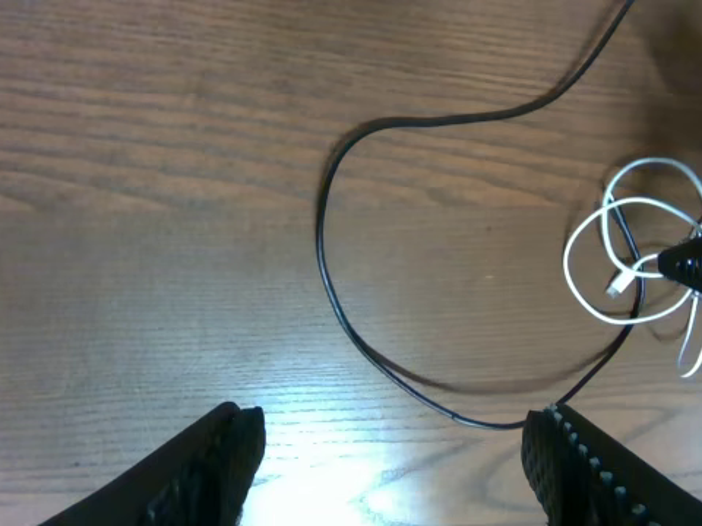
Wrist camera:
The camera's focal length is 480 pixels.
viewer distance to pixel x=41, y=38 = 28.3 cm
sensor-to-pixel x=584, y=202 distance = 35.1 cm
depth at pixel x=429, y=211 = 33.2 cm
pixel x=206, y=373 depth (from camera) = 32.1 cm
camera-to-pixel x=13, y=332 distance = 30.0 cm
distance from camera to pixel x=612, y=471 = 6.5 cm
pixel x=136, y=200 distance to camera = 30.1 cm
